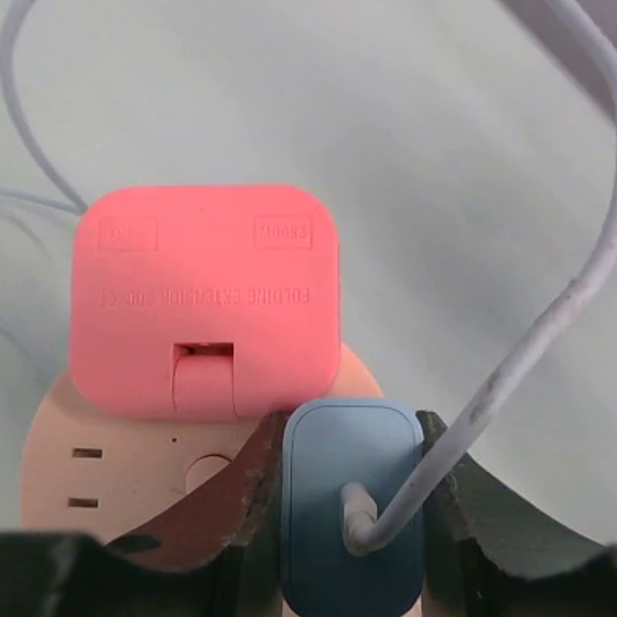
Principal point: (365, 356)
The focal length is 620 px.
Report x, y, z in centimetres for the red cube adapter, relative to the camera, with axes x right, y up, z backward.
Answer:
[-3.3, 1.1, -12.7]
Output the position of the blue plug relative to the camera: x, y, z in centimetres, axes x right, y up, z backward.
Answer:
[-0.3, -3.0, -10.8]
xyz of the round pale-pink socket relative to the camera, in centimetres, axes x right, y up, z backward.
Answer:
[-6.4, -2.7, -14.5]
